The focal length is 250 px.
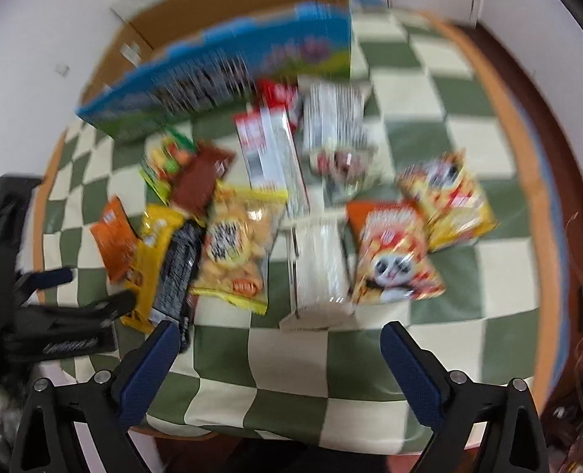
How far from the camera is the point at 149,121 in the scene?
0.826ft

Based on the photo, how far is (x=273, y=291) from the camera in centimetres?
20.7

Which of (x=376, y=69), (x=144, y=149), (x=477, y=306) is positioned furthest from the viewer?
(x=144, y=149)

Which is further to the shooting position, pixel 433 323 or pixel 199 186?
pixel 199 186

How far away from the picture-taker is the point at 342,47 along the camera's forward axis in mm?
189

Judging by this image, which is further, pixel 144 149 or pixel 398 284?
pixel 144 149

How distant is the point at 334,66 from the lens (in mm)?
214

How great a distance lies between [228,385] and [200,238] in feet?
0.451

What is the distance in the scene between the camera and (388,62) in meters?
0.208

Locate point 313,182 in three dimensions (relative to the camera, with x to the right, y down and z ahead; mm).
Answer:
(18, -45, 206)

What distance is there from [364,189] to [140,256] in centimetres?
21.6

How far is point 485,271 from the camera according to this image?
16.5 centimetres

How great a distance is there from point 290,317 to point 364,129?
169 mm

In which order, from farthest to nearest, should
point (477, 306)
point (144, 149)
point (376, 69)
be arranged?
point (144, 149), point (376, 69), point (477, 306)

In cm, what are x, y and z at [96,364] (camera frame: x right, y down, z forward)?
(-27.7, 18.0, 24.6)

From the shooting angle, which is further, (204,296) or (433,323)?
(204,296)

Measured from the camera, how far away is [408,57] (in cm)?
20.5

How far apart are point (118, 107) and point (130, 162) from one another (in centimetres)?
7.8

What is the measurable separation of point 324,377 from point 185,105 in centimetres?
31.0

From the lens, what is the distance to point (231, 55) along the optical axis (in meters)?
0.190

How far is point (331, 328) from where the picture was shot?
0.191 meters

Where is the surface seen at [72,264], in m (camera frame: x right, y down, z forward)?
(-0.322, 0.036, 0.269)
